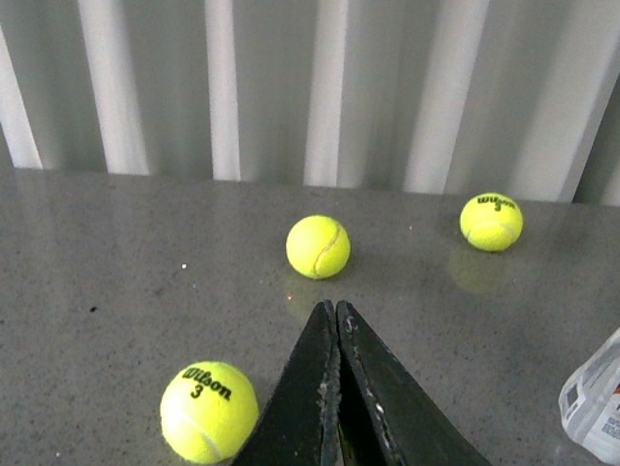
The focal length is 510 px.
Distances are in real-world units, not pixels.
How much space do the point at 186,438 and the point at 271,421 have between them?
0.969ft

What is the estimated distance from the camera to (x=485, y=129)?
0.700 metres

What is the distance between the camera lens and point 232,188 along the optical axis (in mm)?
709

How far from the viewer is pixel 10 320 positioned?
1.512ft

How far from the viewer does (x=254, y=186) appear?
2.355ft

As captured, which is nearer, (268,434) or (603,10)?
(268,434)

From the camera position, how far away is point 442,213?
2.284 feet

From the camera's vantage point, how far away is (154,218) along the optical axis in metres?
0.627

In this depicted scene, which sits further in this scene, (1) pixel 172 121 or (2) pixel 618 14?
(1) pixel 172 121

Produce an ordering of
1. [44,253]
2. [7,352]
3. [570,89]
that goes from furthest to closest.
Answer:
[570,89] > [44,253] > [7,352]

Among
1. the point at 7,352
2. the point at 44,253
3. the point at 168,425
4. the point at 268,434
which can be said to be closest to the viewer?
the point at 268,434

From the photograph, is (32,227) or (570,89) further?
(570,89)

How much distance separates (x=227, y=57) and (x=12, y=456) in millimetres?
475

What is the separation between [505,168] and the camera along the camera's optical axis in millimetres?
739

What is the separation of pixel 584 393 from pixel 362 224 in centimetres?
32.9

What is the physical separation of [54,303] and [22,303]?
0.031 metres

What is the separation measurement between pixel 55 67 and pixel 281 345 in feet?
1.596

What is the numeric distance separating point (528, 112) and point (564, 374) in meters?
0.368

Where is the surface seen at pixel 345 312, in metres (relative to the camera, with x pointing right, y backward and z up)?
(0.006, -0.095, -0.015)

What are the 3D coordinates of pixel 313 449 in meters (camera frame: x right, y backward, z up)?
(0.000, -0.064, -0.026)

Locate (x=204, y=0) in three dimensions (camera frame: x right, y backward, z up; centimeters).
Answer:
(-12.5, -59.1, 27.6)

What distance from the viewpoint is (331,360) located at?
0.264 ft

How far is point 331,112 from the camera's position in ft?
2.182
